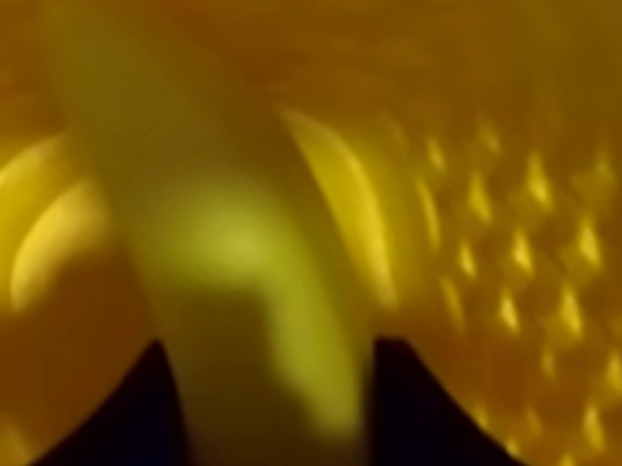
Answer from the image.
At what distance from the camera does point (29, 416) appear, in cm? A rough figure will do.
It's roughly 20 centimetres from the lens.
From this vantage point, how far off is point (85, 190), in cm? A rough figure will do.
About 20 centimetres.
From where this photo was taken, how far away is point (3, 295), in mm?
Estimated at 200 millimetres.
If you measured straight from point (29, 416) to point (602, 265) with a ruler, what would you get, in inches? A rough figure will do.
Around 6 inches, point to point.
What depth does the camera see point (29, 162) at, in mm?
About 198 millimetres from the camera.
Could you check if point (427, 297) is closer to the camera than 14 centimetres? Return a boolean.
false
